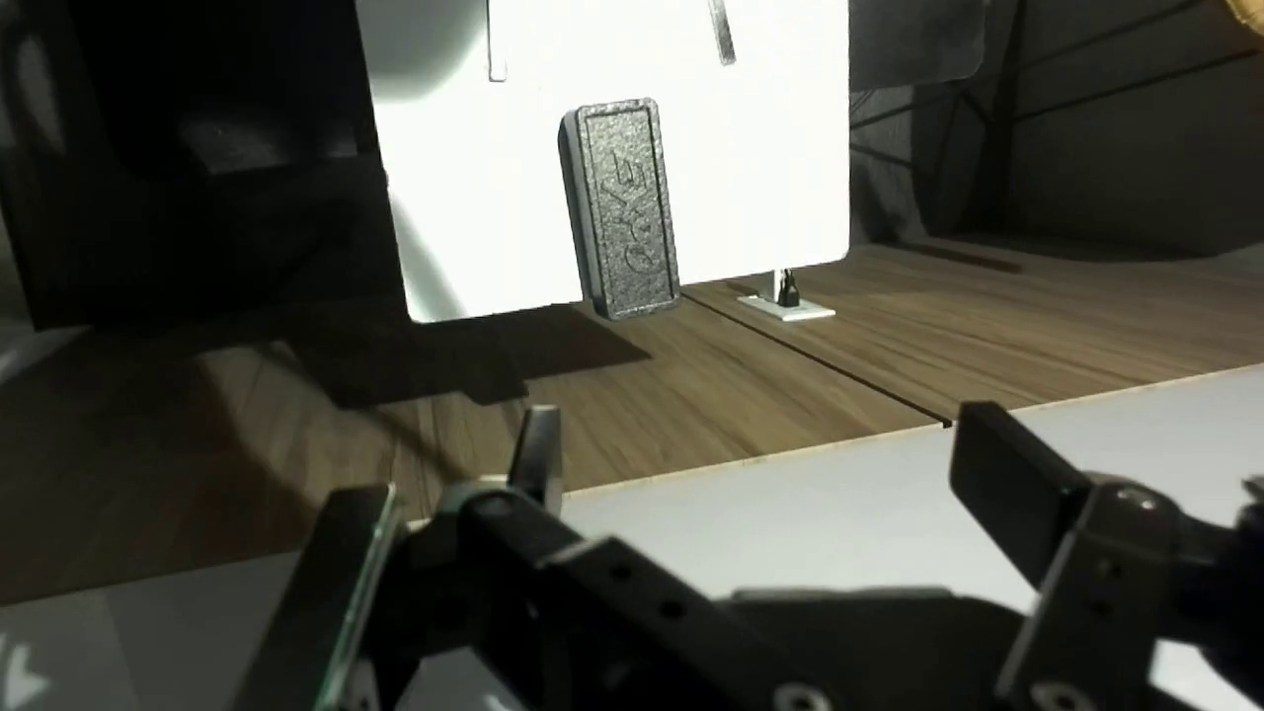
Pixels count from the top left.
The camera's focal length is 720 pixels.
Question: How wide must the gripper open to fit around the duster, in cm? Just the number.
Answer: 6

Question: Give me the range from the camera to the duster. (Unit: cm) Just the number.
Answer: 42

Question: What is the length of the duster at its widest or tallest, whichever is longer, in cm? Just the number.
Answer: 12

